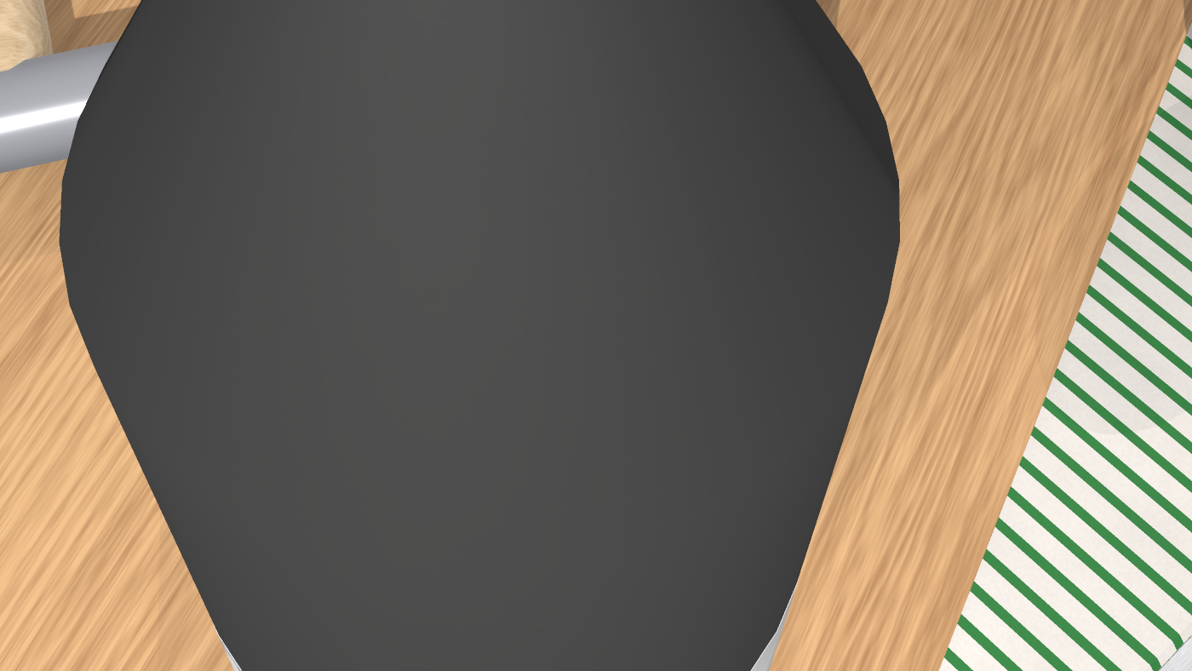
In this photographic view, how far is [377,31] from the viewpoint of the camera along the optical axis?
5.52 inches

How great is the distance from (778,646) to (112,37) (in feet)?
0.798

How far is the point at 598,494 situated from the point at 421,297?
27 mm

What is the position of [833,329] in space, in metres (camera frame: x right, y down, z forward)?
(0.023, -0.001, 0.175)

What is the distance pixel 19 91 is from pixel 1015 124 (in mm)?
257

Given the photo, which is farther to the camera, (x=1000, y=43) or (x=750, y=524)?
(x=1000, y=43)

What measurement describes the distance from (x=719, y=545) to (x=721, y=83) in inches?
2.04

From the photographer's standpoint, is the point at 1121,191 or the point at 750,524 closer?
the point at 750,524

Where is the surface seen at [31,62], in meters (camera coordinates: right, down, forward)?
(-0.142, -0.069, 0.454)

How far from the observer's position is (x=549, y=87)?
0.470ft

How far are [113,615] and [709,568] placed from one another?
25.6 centimetres

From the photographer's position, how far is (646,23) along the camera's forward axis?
14.5 centimetres

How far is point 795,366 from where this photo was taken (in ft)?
0.564

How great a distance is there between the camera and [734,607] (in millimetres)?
206

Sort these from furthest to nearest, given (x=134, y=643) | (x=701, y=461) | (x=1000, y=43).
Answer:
(x=1000, y=43)
(x=134, y=643)
(x=701, y=461)

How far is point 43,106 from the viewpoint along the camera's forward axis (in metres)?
0.448

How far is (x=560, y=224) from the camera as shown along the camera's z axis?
0.492 ft

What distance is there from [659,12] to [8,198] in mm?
354

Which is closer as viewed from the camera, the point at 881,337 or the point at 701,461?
the point at 701,461

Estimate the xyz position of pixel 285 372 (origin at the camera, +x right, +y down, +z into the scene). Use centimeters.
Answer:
(-2.8, 0.3, 16.1)

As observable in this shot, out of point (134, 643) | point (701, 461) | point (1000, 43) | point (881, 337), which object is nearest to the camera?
point (701, 461)

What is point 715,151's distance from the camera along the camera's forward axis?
15.5cm

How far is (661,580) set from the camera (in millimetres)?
182
